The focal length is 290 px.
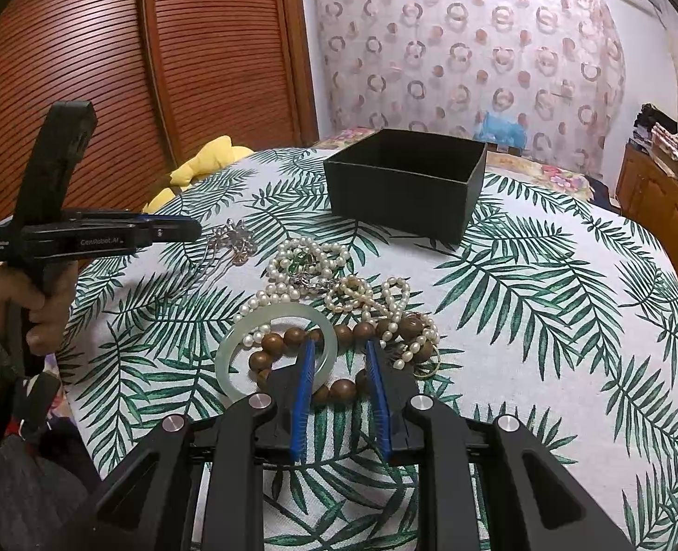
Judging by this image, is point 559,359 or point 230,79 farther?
point 230,79

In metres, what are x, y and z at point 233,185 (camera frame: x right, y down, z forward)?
(-0.155, -0.132, 0.385)

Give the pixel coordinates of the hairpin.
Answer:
(237, 238)

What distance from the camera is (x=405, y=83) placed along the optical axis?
1.715 meters

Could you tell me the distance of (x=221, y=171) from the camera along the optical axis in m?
0.439

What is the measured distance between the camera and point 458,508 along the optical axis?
0.040 metres

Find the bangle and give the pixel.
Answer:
[275, 312]

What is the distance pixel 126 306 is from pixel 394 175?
0.266 m

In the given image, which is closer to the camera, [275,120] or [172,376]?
[172,376]

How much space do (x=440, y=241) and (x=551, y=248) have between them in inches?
4.25

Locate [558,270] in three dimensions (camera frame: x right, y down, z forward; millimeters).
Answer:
(180, -4, 184)

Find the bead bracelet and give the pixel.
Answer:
(342, 391)

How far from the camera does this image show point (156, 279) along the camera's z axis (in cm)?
23.9

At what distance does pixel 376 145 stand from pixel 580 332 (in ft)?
0.915

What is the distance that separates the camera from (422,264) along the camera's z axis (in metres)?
0.210

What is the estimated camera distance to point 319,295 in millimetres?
199

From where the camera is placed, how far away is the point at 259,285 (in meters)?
0.215

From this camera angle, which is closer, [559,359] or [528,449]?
[528,449]

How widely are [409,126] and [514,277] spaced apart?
211.3 centimetres

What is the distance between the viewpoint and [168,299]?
215 millimetres
